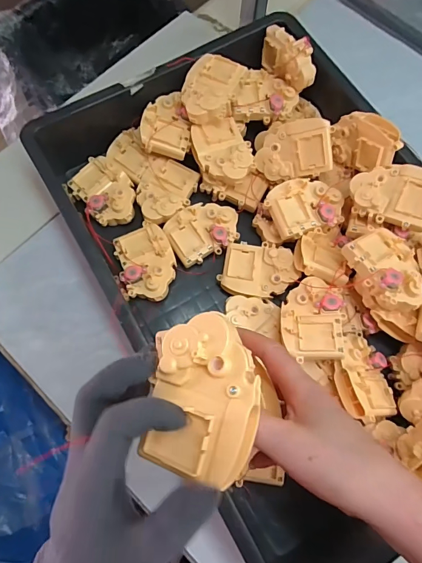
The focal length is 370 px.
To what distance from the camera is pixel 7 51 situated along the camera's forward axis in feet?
2.590

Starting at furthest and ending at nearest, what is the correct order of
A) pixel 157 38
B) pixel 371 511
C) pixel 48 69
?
pixel 48 69 → pixel 157 38 → pixel 371 511

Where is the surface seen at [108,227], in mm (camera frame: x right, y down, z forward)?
(-140, -74, 502)

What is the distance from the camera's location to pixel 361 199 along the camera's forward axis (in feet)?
1.465

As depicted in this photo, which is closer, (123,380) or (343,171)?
(123,380)

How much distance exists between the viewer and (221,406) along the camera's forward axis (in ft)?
0.717

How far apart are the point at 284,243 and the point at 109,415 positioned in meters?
0.356

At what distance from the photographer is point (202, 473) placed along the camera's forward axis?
0.209m

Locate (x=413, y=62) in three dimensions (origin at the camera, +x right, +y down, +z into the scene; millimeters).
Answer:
(353, -381, 643)

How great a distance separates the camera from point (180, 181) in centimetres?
50.9

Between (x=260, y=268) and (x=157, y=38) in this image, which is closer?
(x=260, y=268)

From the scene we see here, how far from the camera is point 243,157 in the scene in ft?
1.584

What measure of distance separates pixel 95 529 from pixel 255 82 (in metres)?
0.537

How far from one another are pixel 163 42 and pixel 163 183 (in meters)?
0.300

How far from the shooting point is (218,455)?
0.695ft

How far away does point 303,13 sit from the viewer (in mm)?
663

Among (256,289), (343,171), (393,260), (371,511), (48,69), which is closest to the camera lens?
(371,511)

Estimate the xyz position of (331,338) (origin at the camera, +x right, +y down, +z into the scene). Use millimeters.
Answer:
(135, 64, 416)

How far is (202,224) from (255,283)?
106 millimetres

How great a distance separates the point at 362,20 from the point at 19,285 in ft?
2.397

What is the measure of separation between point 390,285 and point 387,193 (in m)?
0.119

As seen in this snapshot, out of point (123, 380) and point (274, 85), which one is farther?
point (274, 85)

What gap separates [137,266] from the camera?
1.533 feet
